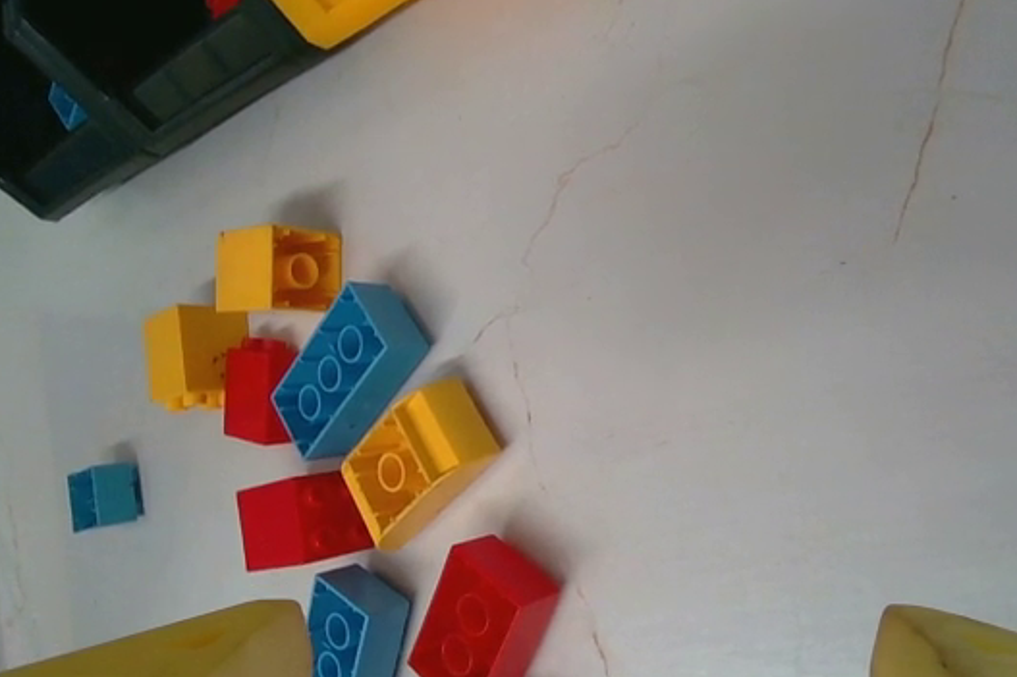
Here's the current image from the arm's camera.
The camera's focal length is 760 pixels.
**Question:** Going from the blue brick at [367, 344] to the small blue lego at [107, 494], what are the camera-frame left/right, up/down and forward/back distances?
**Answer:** Left 17.1 cm, down 7.3 cm and forward 12.7 cm

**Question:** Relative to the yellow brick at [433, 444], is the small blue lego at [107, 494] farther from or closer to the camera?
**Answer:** Farther

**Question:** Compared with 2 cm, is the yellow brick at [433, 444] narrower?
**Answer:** Nope

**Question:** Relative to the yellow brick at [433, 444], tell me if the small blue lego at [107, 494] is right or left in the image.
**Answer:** Left

